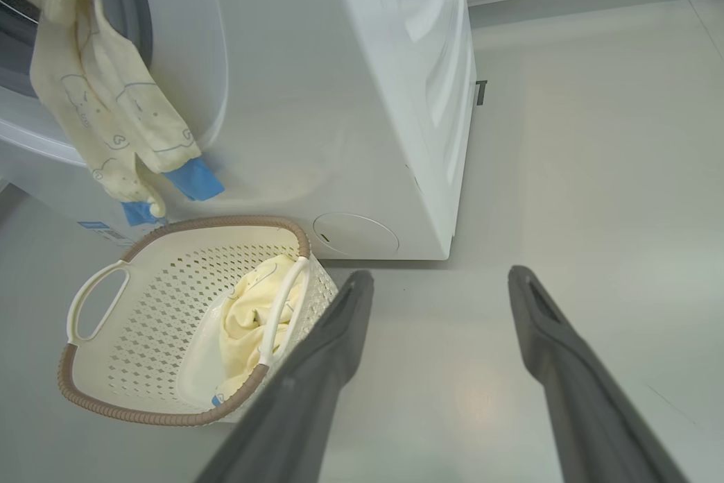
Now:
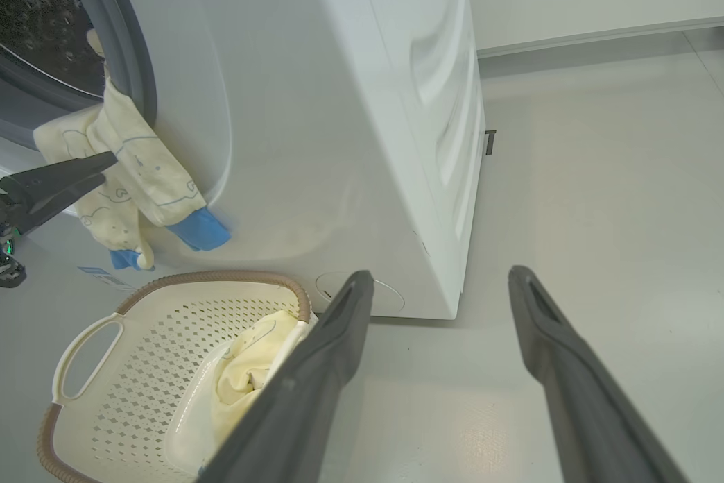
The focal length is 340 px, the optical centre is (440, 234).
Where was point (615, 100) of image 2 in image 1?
[607, 49]
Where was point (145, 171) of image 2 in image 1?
[144, 116]
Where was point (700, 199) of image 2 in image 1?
[683, 145]
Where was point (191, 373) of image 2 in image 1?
[197, 319]
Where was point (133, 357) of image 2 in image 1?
[141, 303]
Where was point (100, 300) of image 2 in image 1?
[101, 256]
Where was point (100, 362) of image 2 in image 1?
[110, 307]
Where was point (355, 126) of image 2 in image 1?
[346, 58]
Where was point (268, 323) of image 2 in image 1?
[269, 266]
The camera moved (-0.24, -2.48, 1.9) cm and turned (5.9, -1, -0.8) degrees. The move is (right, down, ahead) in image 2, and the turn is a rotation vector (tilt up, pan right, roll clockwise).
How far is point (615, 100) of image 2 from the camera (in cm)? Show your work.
Same point in image 1: (607, 49)
Lens distortion: small
Without the rotation = (607, 49) rotated by (-5.9, 1, 0.8) degrees = (608, 93)
Parallax in x = 608 - 615 = -7 px, too small to triangulate
Estimated depth ≈ 66.9 cm
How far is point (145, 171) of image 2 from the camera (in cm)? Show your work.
Same point in image 1: (144, 116)
Lens distortion: too large to triangulate
Estimated depth ≈ 26.8 cm
